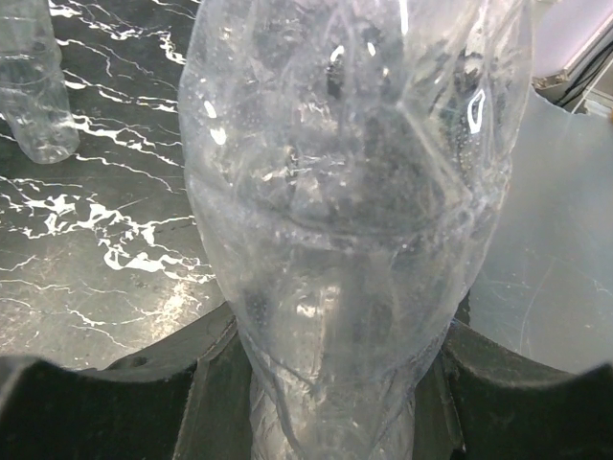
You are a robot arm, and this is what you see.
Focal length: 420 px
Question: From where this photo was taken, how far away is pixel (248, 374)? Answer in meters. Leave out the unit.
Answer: 0.105

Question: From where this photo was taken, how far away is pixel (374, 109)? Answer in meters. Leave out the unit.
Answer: 0.069

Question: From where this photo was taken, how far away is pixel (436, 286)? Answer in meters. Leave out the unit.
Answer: 0.079

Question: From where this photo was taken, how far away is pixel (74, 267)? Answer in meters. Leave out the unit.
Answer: 0.375

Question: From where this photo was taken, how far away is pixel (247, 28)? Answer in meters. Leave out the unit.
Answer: 0.073

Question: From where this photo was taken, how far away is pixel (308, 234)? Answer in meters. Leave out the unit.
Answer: 0.072

